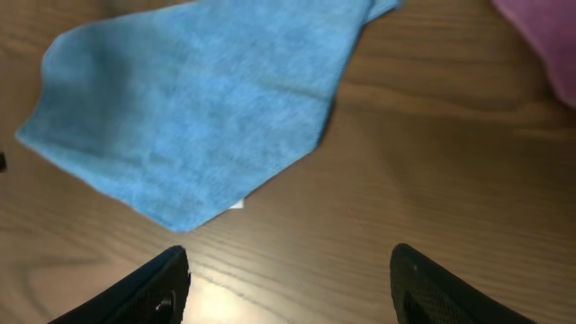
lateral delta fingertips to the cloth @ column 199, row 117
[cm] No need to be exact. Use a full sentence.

The TCP must translate sideways to align with the cloth @ column 199, row 117, by 8 cm left.

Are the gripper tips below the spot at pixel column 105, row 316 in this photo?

No.

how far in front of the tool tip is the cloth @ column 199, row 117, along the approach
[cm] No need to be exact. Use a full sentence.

The approach depth from the fingertips to the cloth @ column 199, row 117 is about 19 cm.

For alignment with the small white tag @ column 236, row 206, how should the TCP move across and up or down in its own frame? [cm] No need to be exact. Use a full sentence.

To center the small white tag @ column 236, row 206 on the tool axis, the gripper moves 4 cm left and 7 cm down.

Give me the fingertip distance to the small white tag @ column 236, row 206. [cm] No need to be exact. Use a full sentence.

The small white tag @ column 236, row 206 lies roughly 16 cm from the fingertips.

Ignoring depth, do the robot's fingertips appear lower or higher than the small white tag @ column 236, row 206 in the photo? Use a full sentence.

The robot's fingertips are lower in the photo.

